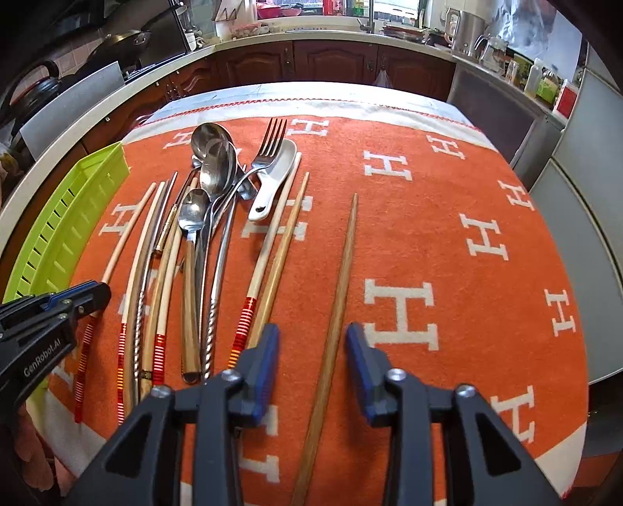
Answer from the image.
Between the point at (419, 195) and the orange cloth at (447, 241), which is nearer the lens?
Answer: the orange cloth at (447, 241)
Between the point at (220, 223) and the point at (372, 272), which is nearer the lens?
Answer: the point at (372, 272)
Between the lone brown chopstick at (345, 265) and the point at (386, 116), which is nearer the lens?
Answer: the lone brown chopstick at (345, 265)
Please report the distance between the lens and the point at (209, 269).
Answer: 5.9 inches
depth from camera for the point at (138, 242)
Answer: 6.5 inches
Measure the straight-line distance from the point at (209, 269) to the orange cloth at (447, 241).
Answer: 6.9 inches
